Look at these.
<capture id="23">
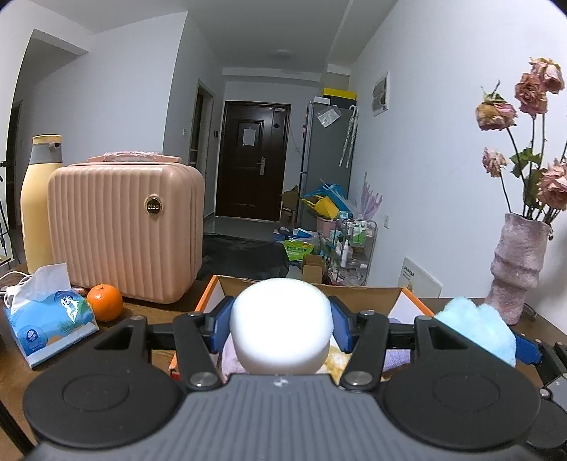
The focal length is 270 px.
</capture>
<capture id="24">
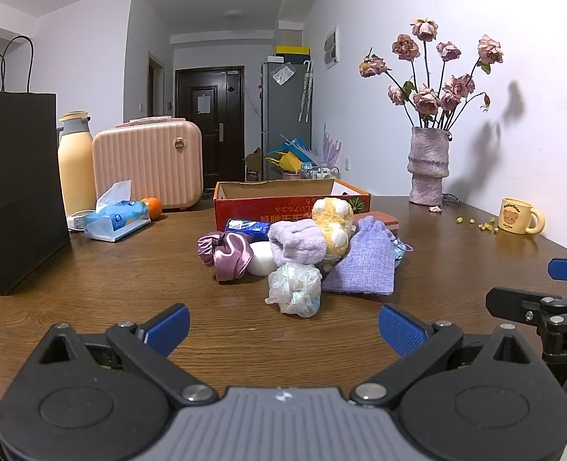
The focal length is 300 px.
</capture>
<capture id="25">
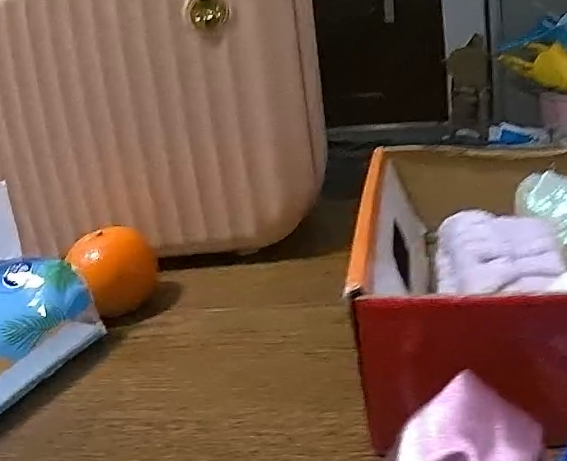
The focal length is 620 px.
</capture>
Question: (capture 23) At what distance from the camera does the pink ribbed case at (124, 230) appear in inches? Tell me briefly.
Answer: Maybe 14.5 in.

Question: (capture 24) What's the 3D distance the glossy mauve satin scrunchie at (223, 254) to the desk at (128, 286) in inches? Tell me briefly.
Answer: 5.9 in or so.

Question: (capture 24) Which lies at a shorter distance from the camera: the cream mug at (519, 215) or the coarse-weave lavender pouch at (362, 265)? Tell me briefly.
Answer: the coarse-weave lavender pouch

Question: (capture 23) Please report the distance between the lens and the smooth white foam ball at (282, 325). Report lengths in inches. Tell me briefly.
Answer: I'd estimate 4.5 in.

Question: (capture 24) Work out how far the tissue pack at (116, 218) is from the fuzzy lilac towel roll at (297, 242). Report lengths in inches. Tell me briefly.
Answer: 16.0 in or so.

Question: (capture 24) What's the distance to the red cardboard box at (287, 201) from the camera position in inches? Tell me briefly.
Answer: I'd estimate 23.1 in.

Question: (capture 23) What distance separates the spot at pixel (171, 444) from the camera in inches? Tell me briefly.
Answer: The depth is 1.4 in.

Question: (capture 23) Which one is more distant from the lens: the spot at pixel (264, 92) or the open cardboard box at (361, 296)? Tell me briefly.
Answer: That's the spot at pixel (264, 92).

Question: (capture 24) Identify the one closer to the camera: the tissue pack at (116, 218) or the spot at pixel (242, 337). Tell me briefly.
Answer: It's the spot at pixel (242, 337).

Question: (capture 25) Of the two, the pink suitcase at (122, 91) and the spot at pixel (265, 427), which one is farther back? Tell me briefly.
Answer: The pink suitcase at (122, 91) is farther.

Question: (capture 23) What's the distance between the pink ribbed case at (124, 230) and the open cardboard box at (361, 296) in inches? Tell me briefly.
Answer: I'd say 15.9 in.

